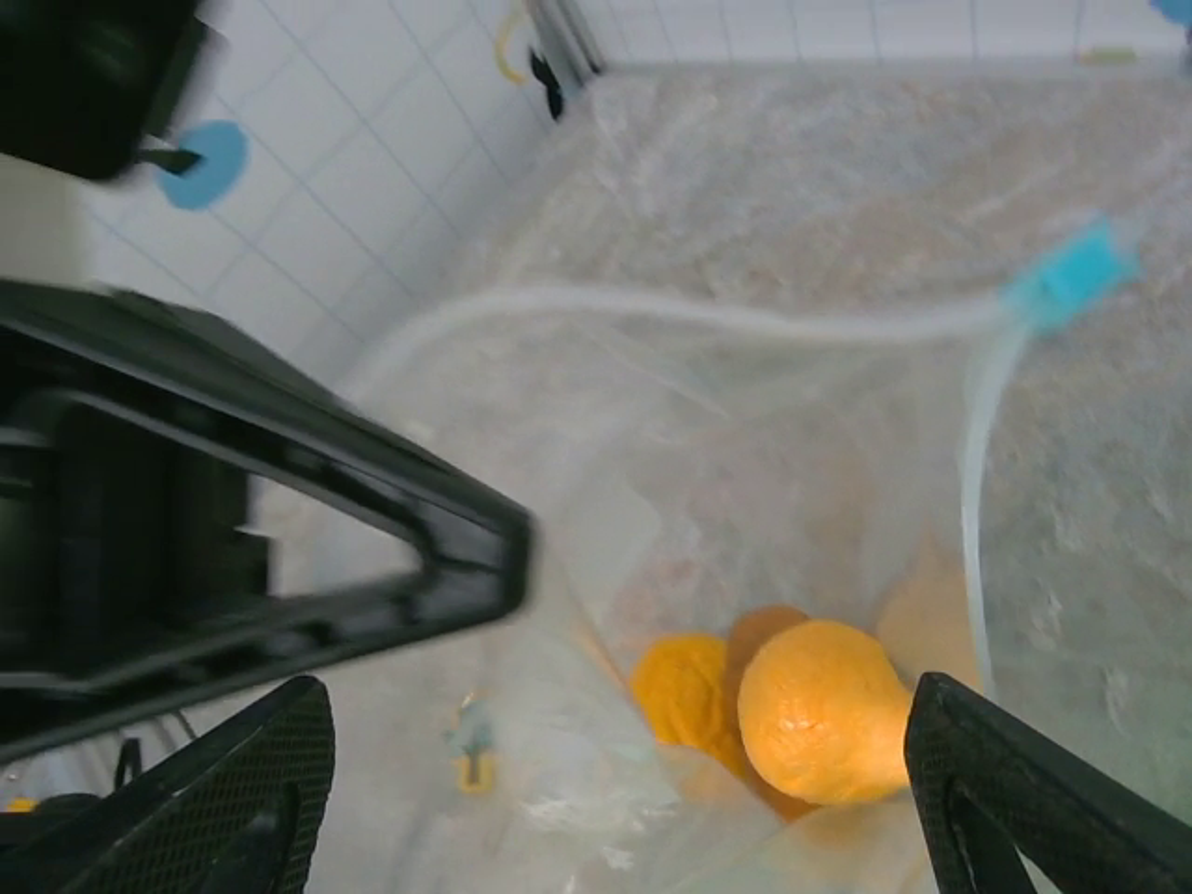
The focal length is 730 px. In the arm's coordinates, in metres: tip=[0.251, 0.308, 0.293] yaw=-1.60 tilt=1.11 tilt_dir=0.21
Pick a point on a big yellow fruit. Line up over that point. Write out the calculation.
Big yellow fruit: pixel (822, 703)
Going straight down, the gripper lands at: (909, 870)
Error right in the image ~ -0.004 m
Error up in the image ~ 0.043 m
Image right, in the arm's axes = (cos(yaw), sin(yaw)) = (cos(-1.60), sin(-1.60)) = (-0.029, -1.000)
Image up, in the arm's axes = (-sin(yaw), cos(yaw)) = (1.000, -0.029)
Move = error right * image right + error up * image up = -0.004 * (-0.029, -1.000) + 0.043 * (1.000, -0.029) = (0.043, 0.003) m
New position = tip + move = (0.251, 0.308) + (0.043, 0.003) = (0.294, 0.311) m
Length of the move = sqrt(0.043**2 + 0.003**2) = 0.043 m
Already lined up (within 0.02 m)? 0.043 >= 0.02, so no
